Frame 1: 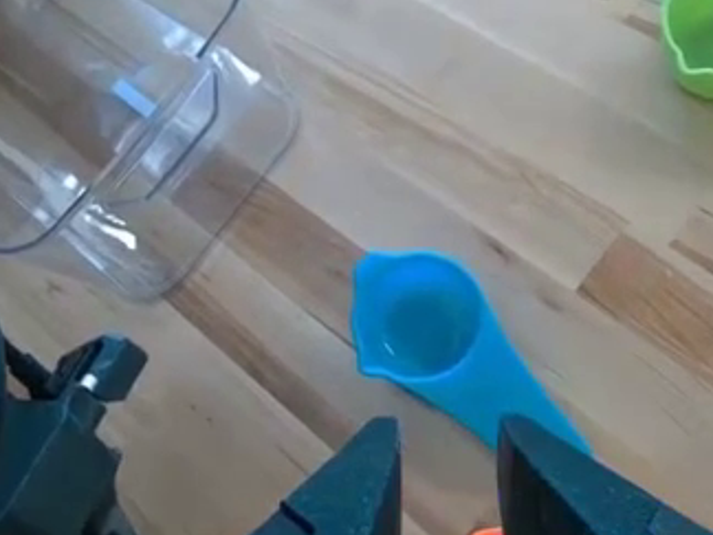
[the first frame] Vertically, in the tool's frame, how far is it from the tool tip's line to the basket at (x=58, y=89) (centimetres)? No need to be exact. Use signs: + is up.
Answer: 4
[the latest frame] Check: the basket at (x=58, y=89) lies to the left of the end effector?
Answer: Yes
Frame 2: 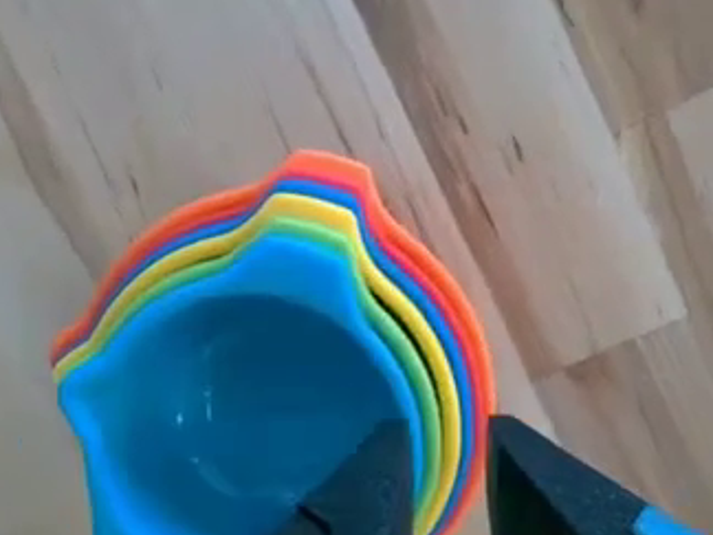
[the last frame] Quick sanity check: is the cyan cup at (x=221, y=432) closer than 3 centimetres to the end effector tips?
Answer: No
